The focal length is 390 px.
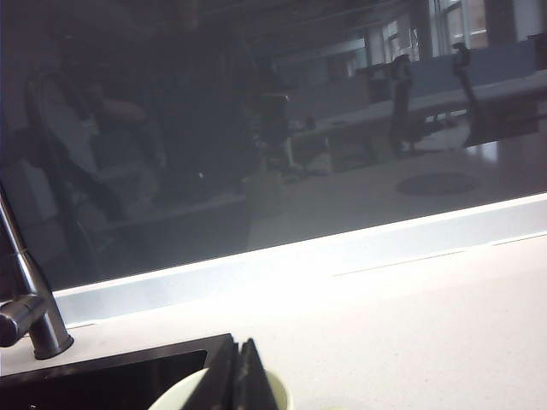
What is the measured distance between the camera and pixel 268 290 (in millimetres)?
551

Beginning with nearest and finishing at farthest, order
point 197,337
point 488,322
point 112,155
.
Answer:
point 488,322 < point 197,337 < point 112,155

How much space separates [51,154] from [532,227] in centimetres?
66.9

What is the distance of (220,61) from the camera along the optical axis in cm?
50.9

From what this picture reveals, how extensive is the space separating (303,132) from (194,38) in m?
0.185

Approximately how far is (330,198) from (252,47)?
9.00 inches

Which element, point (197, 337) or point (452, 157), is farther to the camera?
point (452, 157)

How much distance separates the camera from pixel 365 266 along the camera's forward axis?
554 millimetres

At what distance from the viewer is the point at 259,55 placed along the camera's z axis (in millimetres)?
508

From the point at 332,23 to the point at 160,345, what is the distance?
1.496 feet

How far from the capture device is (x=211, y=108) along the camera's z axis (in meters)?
0.522

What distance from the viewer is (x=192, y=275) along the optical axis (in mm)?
555

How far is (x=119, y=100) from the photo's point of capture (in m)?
0.514

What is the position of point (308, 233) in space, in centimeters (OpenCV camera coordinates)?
(4.3, 4.4, 56.6)

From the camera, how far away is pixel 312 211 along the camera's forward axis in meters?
0.558

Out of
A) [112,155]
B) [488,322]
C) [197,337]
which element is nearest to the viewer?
[488,322]

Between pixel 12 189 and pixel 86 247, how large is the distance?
0.125m

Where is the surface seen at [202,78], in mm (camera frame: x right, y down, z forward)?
(-100, -165, 513)

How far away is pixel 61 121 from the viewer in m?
0.518

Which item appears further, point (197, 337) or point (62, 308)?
point (62, 308)

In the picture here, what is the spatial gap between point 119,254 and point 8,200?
15.3 cm

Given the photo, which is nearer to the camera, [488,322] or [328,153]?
[488,322]

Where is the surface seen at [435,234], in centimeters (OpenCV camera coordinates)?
(21.9, 4.3, 54.5)
